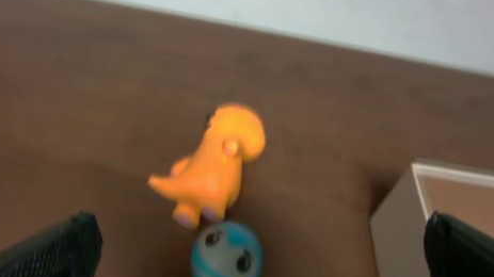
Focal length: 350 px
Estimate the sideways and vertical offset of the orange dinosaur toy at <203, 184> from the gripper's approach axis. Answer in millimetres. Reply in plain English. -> The gripper should go 49 millimeters to the left and 125 millimeters down.
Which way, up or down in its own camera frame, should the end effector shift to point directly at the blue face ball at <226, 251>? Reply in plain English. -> Go down.
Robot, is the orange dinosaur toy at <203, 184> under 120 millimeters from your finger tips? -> Nope
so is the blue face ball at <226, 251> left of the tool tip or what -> Yep
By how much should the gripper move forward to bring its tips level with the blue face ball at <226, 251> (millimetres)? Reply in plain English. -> 121 millimeters or so.
